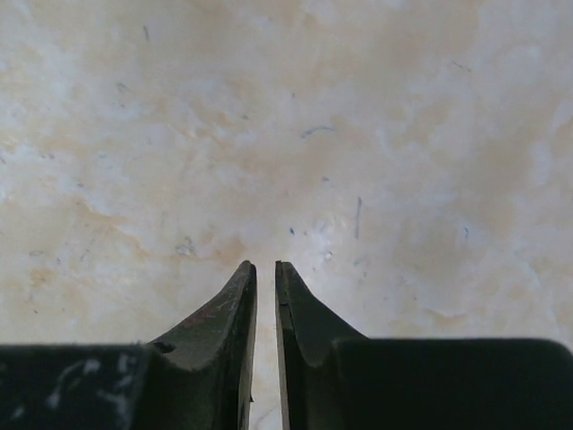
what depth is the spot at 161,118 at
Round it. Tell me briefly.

Roughly 9 in.

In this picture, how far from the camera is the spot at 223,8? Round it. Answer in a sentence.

The spot at 223,8 sits about 8 in away.

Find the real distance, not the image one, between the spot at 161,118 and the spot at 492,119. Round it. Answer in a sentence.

That's roughly 7 in.

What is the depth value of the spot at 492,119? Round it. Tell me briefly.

Roughly 9 in from the viewpoint.

